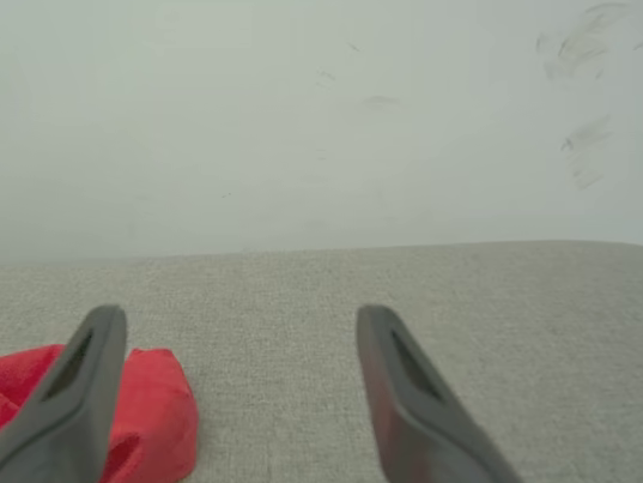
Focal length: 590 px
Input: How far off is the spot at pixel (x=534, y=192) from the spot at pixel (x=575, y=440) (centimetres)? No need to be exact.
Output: about 43 cm
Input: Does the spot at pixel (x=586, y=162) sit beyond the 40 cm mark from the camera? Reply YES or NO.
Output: YES
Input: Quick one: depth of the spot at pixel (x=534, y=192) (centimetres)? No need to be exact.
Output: about 67 cm
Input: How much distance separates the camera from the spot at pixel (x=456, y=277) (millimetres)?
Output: about 414 mm
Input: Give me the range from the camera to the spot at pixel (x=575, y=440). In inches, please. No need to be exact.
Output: about 11 in
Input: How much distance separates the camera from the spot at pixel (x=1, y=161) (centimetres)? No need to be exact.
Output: about 59 cm
